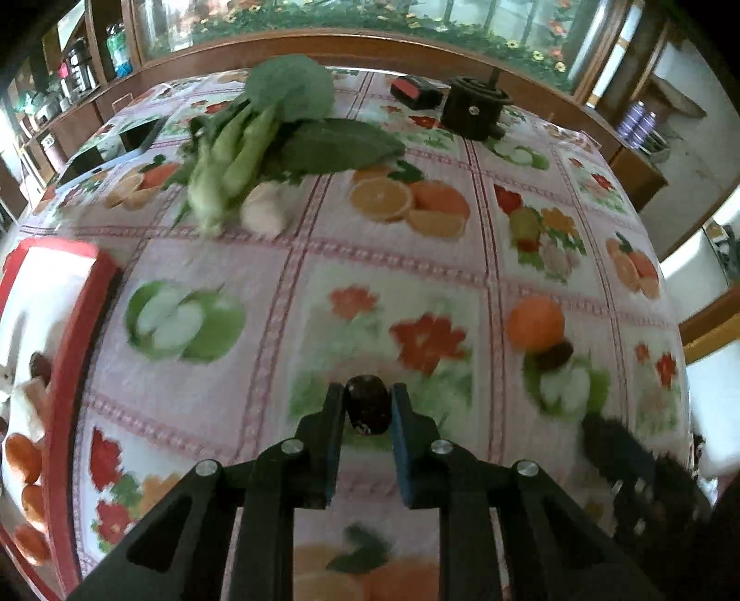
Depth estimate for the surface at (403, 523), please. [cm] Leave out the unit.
10.6
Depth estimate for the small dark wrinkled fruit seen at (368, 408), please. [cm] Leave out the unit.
10.9
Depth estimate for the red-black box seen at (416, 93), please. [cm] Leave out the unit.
23.2
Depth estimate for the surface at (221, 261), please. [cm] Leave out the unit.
14.7
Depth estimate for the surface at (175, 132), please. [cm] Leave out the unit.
20.6
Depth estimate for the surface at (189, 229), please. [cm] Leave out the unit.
15.5
